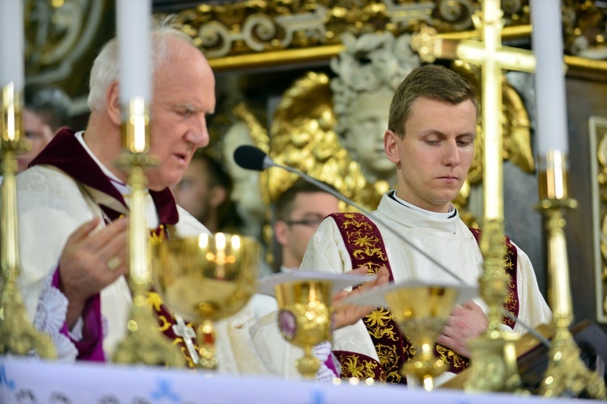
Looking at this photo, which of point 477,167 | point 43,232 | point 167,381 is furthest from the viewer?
point 477,167

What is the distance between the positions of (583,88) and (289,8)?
149 centimetres

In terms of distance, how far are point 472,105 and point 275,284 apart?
2.80m

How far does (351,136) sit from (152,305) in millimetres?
6099

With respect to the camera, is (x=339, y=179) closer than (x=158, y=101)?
No

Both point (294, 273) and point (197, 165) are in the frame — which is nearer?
point (294, 273)

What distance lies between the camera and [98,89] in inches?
334

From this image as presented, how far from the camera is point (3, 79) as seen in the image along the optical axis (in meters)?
6.47

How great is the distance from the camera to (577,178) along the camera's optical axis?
44.4ft

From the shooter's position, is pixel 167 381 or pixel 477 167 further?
pixel 477 167

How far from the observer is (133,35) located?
607 centimetres

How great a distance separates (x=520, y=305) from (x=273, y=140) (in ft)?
17.3

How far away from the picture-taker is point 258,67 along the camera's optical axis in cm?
1443

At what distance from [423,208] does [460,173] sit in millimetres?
382

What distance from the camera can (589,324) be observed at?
7.62 meters

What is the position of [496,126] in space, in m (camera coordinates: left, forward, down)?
(-0.45, 6.71, -0.17)

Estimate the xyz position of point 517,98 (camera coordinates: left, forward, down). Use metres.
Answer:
(-1.03, 13.95, -0.50)

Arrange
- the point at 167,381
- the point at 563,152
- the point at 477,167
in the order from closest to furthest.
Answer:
1. the point at 167,381
2. the point at 563,152
3. the point at 477,167

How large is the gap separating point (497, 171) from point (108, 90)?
2082mm

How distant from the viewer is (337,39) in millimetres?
14203

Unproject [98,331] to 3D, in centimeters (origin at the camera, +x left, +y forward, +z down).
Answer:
(51, 724, 32)

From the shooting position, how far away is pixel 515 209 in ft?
45.0

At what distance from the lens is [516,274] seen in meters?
9.37
